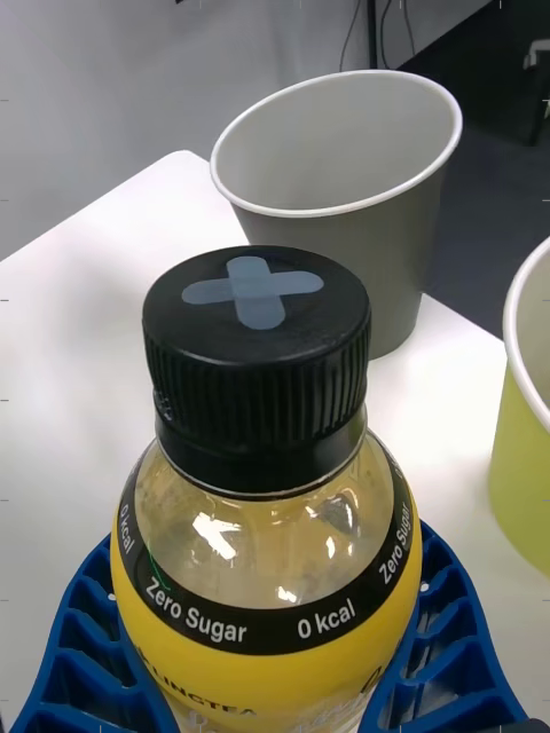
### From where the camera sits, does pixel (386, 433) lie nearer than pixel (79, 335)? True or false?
True.

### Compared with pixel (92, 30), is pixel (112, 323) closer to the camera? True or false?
True.

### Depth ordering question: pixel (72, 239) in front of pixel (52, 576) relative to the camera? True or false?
False.

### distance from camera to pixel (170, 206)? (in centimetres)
Roughly 78.3 centimetres.

